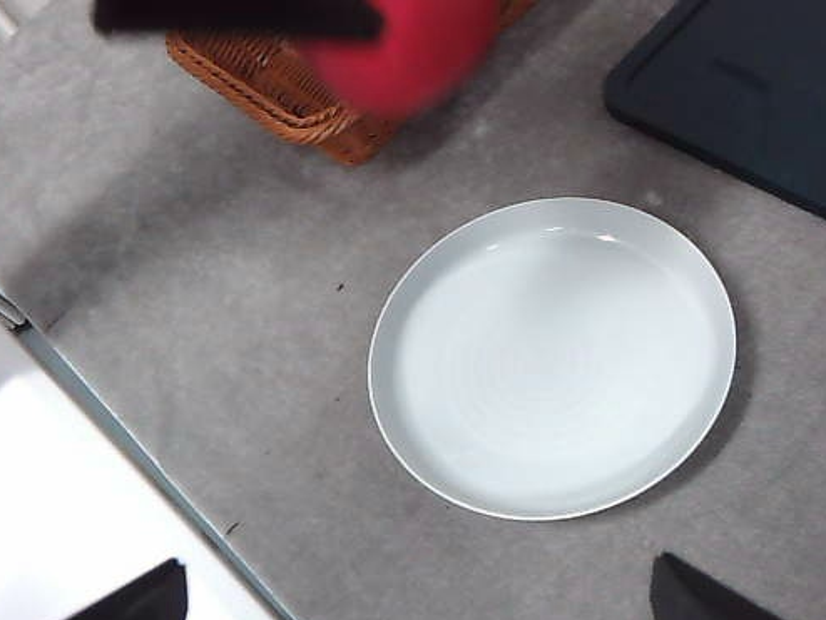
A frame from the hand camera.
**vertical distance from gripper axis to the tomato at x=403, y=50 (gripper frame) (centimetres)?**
8.8cm up

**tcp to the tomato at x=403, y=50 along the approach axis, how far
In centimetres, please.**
about 14.8cm

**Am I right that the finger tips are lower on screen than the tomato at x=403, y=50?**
yes

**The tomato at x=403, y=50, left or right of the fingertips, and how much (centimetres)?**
0.5cm to the left

